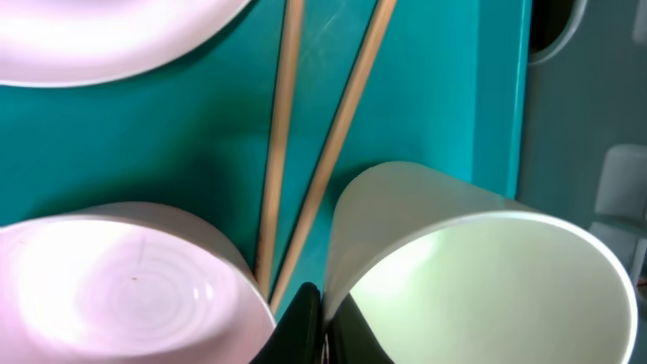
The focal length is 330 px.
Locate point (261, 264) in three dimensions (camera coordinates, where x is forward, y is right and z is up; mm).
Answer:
(159, -30, -39)

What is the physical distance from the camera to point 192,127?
139 mm

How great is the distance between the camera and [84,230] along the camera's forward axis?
0.14 metres

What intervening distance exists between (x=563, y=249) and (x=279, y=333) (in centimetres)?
8.1

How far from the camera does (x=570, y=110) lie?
0.447ft

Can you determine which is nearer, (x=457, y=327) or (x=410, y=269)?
(x=457, y=327)

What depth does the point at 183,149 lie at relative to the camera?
14.0cm

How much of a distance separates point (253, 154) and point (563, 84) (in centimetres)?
13.6

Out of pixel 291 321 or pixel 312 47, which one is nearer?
pixel 291 321

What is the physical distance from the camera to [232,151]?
14.5cm

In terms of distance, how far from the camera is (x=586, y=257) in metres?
0.09

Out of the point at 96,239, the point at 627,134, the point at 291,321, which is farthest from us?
the point at 96,239

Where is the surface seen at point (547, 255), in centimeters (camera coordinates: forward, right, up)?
(9.8, 6.7, -2.2)

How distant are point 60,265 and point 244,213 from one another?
0.08 metres

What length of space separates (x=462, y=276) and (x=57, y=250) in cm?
16.7

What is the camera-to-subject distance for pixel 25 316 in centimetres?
14.0

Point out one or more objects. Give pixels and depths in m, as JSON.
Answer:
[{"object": "chopsticks", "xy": [348, 101], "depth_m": 0.146}, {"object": "white bowl", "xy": [111, 283], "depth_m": 0.147}, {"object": "cup", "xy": [475, 293], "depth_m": 0.123}, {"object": "plate", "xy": [101, 40], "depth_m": 0.117}]

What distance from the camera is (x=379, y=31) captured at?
0.14m
